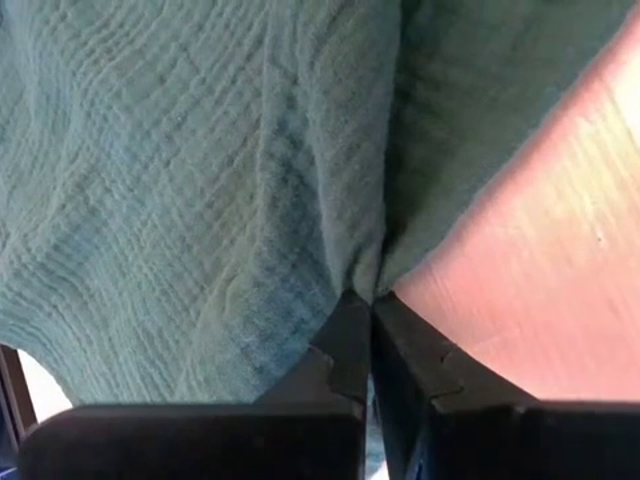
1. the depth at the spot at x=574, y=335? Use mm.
The spot at x=574, y=335 sits about 90 mm away.
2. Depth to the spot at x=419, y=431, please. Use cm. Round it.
Estimated at 7 cm.
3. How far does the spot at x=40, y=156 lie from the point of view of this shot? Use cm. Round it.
I'd say 20 cm.
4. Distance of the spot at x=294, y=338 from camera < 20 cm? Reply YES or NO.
YES
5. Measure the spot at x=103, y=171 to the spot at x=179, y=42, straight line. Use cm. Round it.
The distance is about 6 cm.
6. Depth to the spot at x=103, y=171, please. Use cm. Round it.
17 cm from the camera.
